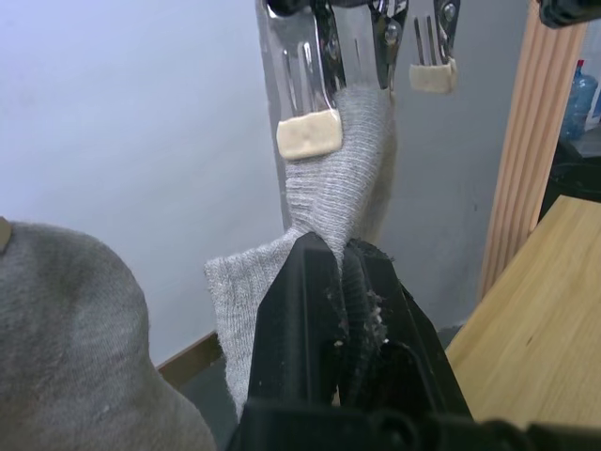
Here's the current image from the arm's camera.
(1) Please estimate how far the metal clip at [309, 132] lies from point [291, 272]. Measure in millimetres.
Solution: 44 millimeters.
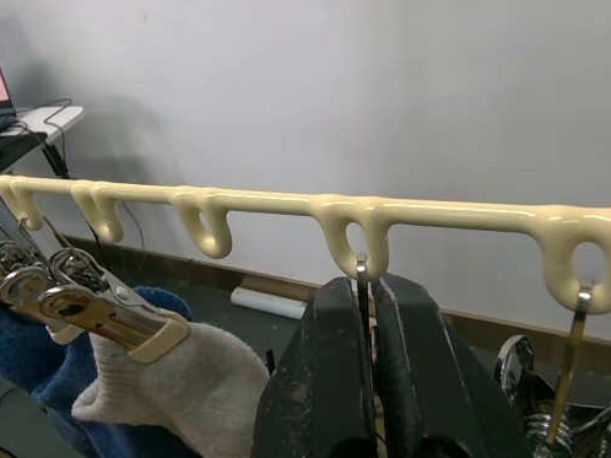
(2) Please estimate how far point [414, 322] lies from point [299, 327]. Measure in millimetres.
Solution: 19 millimeters.
